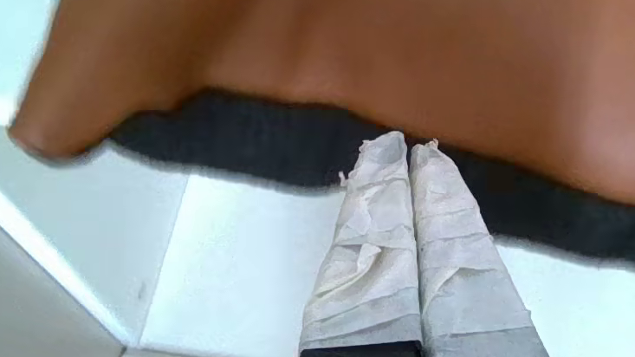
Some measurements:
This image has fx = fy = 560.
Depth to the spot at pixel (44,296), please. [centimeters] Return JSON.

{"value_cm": 43.4}

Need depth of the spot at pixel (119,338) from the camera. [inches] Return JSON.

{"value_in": 23.1}

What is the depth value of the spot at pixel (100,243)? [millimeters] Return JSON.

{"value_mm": 471}

